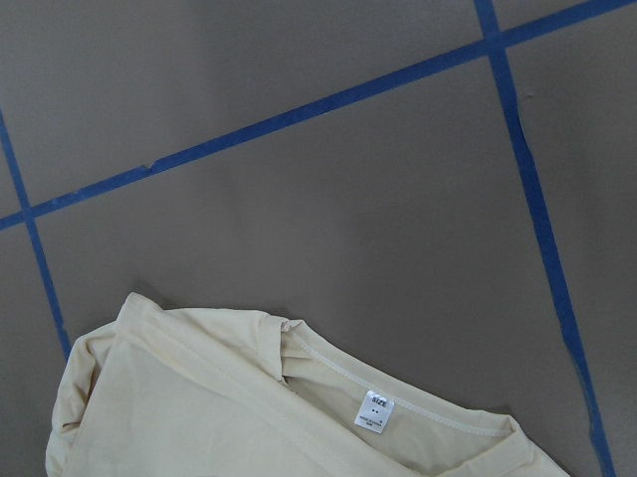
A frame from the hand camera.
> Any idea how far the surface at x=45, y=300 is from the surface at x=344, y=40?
33.1 cm.
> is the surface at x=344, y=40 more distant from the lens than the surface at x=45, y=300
No.
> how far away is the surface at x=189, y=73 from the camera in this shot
34.0 cm.
